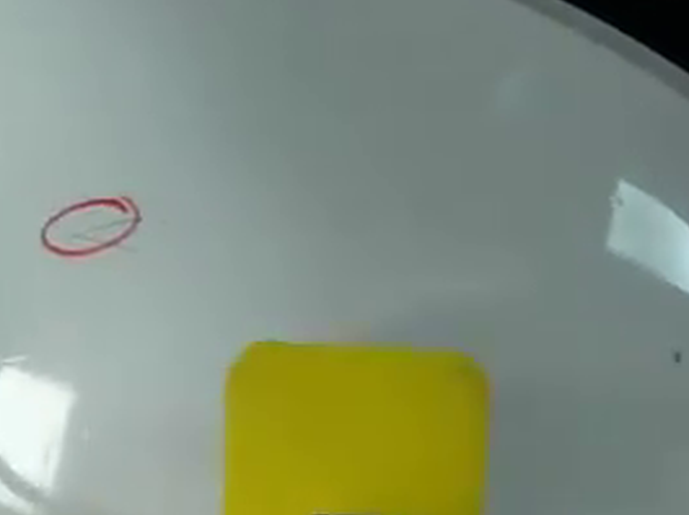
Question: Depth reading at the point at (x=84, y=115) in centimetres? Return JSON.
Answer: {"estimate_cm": 17.8}

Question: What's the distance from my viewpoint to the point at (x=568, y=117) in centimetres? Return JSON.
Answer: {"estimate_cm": 19.3}

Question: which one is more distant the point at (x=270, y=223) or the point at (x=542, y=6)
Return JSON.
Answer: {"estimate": "point at (x=542, y=6)"}

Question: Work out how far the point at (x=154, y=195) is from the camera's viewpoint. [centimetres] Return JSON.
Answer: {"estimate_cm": 17.4}

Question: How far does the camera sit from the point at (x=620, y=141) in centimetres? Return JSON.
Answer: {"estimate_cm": 19.4}

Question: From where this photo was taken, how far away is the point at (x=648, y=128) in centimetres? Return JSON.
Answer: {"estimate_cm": 19.7}

